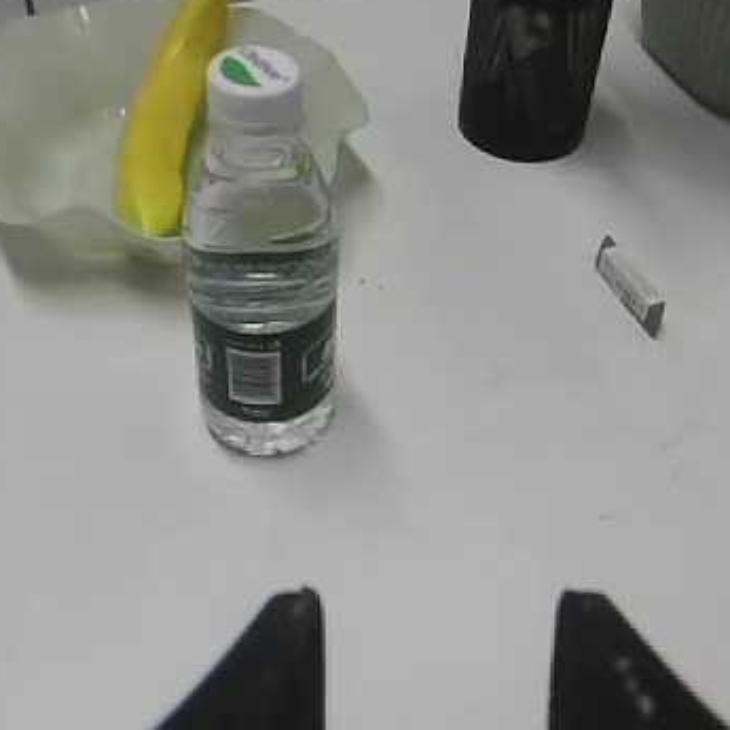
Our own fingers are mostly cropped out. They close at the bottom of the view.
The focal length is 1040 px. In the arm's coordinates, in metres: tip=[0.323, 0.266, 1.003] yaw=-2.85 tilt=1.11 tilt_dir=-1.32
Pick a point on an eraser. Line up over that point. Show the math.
Eraser: at (616, 265)
Going straight down, the gripper lands: below the image
Offset right in the image ≈ 0.120 m
Offset up in the image ≈ 0.352 m
Image right, in the arm's axes = (cos(yaw), sin(yaw)) = (cos(-2.85), sin(-2.85)) = (-0.958, -0.287)
Image up, in the arm's axes = (-sin(yaw), cos(yaw)) = (0.287, -0.958)
Move = offset right × image right + offset up × image up = 0.120 × (-0.958, -0.287) + 0.352 × (0.287, -0.958) = (-0.014, -0.372) m
New position = tip + move = (0.323, 0.266) + (-0.014, -0.372) = (0.309, -0.106) m
Distance to move = √((-0.014)² + (-0.372)²) = 0.372 m
Already lined up (within 0.02 m)? 0.372 ≥ 0.02, so no
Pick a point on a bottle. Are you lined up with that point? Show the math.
Bottle: at (259, 235)
Going straight down, the gripper lands: below the image
Offset right in the image ≈ -0.048 m
Offset up in the image ≈ 0.230 m
Image right, in the arm's axes = (cos(yaw), sin(yaw)) = (cos(-2.85), sin(-2.85)) = (-0.958, -0.287)
Image up, in the arm's axes = (-sin(yaw), cos(yaw)) = (0.287, -0.958)
Move = offset right × image right + offset up × image up = -0.048 × (-0.958, -0.287) + 0.230 × (0.287, -0.958) = (0.112, -0.207) m
New position = tip + move = (0.323, 0.266) + (0.112, -0.207) = (0.435, 0.059) m
Distance to move = √(0.112² + (-0.207)²) = 0.235 m
Lined up (within 0.02 m)? 0.235 ≥ 0.02, so no
